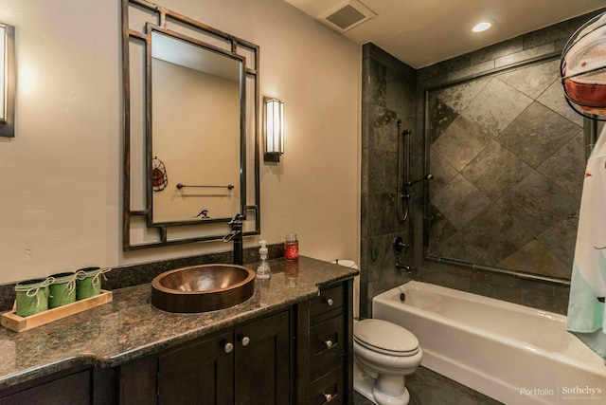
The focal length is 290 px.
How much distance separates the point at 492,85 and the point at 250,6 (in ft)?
7.19

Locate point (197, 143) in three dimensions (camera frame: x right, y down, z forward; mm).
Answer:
(-570, -317, 1558)

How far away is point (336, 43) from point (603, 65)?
175cm

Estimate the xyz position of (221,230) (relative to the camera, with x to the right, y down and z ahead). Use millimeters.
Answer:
(-471, 163, 1657)

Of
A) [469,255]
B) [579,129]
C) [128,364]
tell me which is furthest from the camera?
[469,255]

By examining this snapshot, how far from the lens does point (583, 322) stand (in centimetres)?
117

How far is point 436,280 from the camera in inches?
117

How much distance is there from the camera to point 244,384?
110cm

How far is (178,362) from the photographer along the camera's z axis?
3.10 ft

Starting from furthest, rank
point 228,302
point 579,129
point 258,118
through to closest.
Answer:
point 579,129 → point 258,118 → point 228,302

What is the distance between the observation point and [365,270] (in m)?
2.55

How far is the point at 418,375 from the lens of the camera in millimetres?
2225

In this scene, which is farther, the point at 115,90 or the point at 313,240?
the point at 313,240

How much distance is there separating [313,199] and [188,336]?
1.41 meters

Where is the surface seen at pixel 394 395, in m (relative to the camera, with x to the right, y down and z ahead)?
(0.60, 1.26, 1.89)

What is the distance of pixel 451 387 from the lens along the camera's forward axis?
2.08 metres

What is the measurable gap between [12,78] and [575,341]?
3.39 metres

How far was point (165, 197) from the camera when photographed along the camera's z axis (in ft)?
4.73

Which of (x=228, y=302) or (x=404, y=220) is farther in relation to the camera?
(x=404, y=220)

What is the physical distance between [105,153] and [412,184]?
8.39 feet

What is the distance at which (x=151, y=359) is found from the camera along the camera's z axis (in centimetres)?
89

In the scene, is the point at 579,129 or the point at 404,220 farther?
the point at 404,220

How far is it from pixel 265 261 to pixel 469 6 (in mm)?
2204
